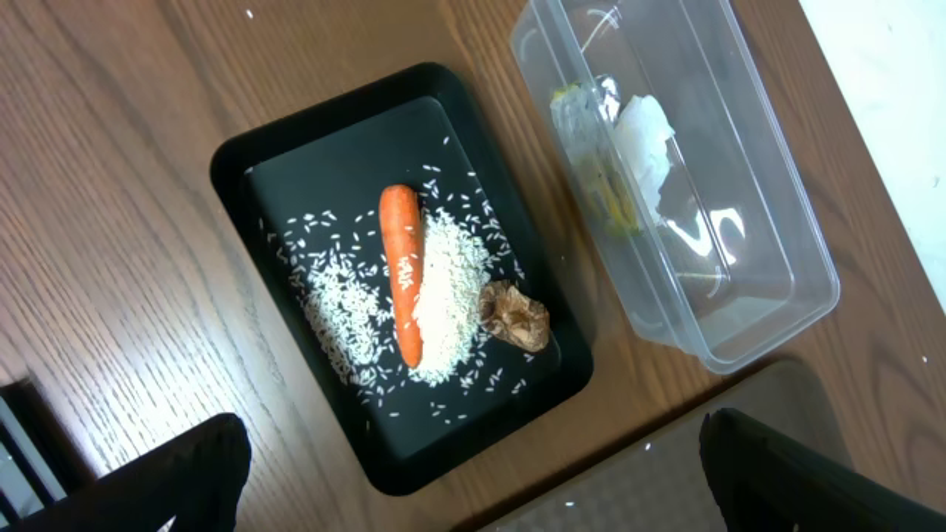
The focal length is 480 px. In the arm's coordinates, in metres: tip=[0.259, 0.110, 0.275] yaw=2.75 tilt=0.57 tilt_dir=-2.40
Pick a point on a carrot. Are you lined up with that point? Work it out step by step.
Carrot: pixel (399, 213)
Where the gripper would land: (378, 328)
Offset right in the picture ~ 0.011 m
Offset up in the picture ~ 0.086 m
Picture right, in the arm's axes = (cos(yaw), sin(yaw)) = (cos(2.75), sin(2.75)) = (-0.924, 0.382)
Picture up, in the arm's axes = (-sin(yaw), cos(yaw)) = (-0.382, -0.924)
Move = offset right * picture right + offset up * picture up = 0.011 * (-0.924, 0.382) + 0.086 * (-0.382, -0.924) = (-0.043, -0.075) m
Target = tip + move = (0.259, 0.110) + (-0.043, -0.075) = (0.216, 0.035) m
Distance to move = sqrt((-0.043)**2 + (-0.075)**2) = 0.086 m
Lined up (within 0.02 m)? 0.086 >= 0.02, so no
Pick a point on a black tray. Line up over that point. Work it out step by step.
Black tray: pixel (314, 163)
Where the gripper would land: (378, 328)
Offset right in the picture ~ -0.052 m
Offset up in the picture ~ 0.125 m
Picture right, in the arm's axes = (cos(yaw), sin(yaw)) = (cos(2.75), sin(2.75)) = (-0.924, 0.382)
Picture up, in the arm's axes = (-sin(yaw), cos(yaw)) = (-0.382, -0.924)
Move = offset right * picture right + offset up * picture up = -0.052 * (-0.924, 0.382) + 0.125 * (-0.382, -0.924) = (0.000, -0.135) m
Target = tip + move = (0.259, 0.110) + (0.000, -0.135) = (0.259, -0.025) m
Distance to move = sqrt(0.000**2 + (-0.135)**2) = 0.135 m
Already lined up (within 0.02 m)? 0.135 >= 0.02, so no
